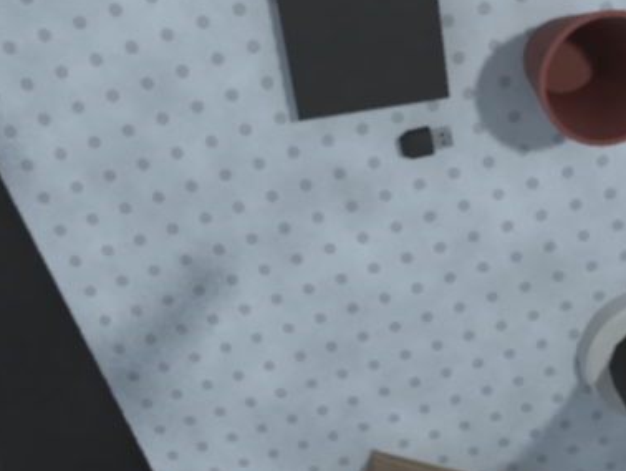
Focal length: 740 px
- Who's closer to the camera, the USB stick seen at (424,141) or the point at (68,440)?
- the USB stick seen at (424,141)
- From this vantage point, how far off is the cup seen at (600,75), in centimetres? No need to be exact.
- 41 centimetres
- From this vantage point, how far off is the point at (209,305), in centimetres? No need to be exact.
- 49 centimetres
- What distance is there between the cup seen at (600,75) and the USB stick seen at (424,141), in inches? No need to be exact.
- 4 inches
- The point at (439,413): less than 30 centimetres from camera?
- no
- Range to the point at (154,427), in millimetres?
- 529 millimetres
